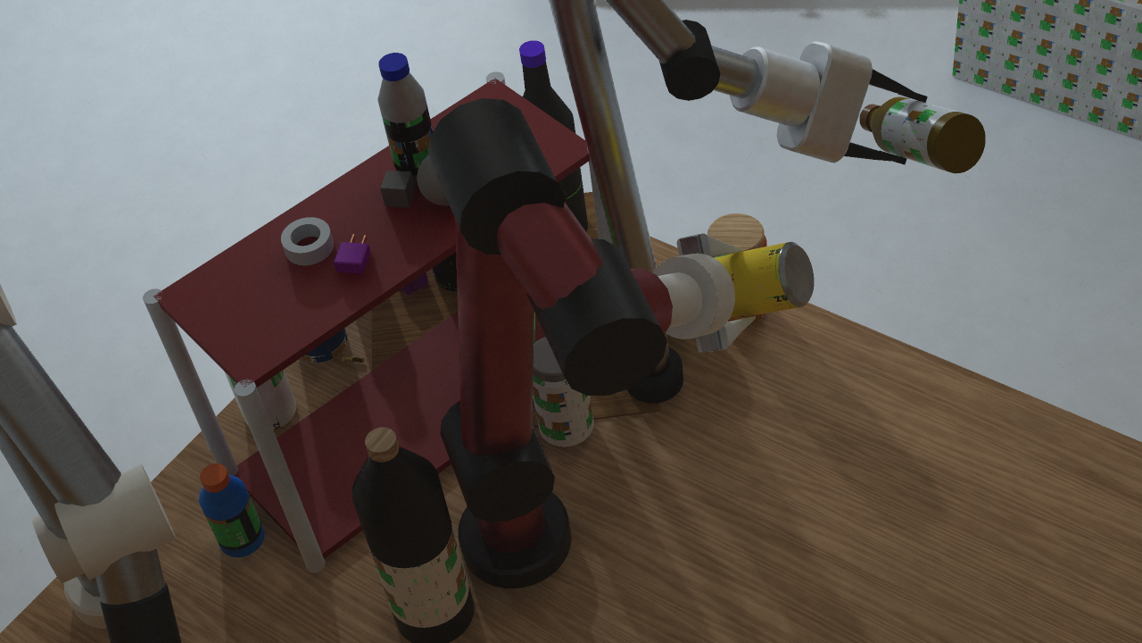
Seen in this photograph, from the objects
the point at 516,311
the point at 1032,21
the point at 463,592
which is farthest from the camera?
the point at 1032,21

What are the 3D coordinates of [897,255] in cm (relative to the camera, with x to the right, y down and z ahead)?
(63.2, -12.7, 316.1)

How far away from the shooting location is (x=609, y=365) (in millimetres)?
1414

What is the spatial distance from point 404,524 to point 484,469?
0.108 meters

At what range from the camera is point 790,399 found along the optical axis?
1.936 m

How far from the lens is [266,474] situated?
1927mm

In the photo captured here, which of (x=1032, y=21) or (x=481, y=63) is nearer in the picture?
(x=1032, y=21)

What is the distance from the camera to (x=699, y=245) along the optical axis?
1.580 metres

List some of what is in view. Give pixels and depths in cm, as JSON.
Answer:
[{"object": "bottle", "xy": [926, 133], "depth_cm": 165.6}]

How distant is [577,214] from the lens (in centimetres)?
211.1

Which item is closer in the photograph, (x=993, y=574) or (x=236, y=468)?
(x=993, y=574)

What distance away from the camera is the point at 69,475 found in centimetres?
148.9

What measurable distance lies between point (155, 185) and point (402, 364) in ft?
5.538

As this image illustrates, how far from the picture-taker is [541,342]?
6.078ft

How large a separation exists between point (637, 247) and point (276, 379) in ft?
1.559

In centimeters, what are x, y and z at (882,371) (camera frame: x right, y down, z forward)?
(37.2, 6.0, 194.9)

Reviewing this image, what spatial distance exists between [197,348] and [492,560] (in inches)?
61.32

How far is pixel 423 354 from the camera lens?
2.026 m
